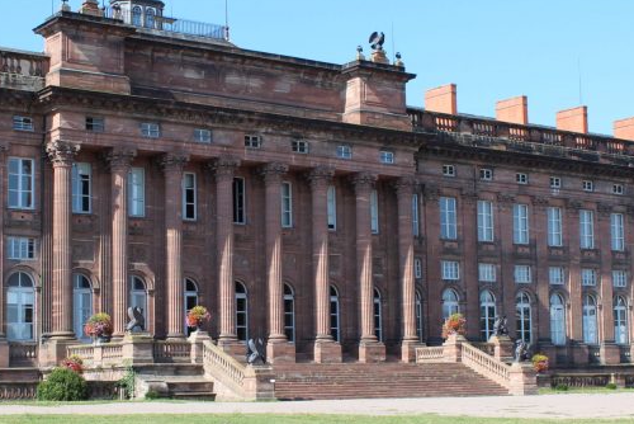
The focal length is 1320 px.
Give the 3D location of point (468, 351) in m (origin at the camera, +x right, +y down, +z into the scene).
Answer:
(6.22, 5.72, 54.43)

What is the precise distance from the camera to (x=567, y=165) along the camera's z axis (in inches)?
2602

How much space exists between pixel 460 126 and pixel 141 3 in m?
20.0

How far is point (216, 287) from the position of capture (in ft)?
172

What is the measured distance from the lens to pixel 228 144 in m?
52.6

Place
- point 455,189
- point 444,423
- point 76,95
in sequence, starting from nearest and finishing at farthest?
point 444,423 → point 76,95 → point 455,189

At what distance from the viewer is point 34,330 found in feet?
158

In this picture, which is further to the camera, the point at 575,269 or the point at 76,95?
the point at 575,269

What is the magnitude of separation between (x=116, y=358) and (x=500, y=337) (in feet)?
60.7

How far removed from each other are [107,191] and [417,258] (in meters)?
16.2

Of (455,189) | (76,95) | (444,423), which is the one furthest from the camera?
(455,189)

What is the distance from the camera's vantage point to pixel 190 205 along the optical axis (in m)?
52.7

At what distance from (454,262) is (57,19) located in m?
22.4

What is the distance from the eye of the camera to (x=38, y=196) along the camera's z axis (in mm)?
49180

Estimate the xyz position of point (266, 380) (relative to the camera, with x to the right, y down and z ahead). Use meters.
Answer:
(-1.62, 5.44, 42.48)

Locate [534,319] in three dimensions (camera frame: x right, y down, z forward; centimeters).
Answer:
(1045, 516, 6387)

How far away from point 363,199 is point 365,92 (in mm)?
4681

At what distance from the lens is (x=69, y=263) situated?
1906 inches

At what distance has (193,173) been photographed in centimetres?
5265

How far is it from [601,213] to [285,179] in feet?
65.9

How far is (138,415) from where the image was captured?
2962 centimetres

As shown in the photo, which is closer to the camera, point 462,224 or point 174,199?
point 174,199
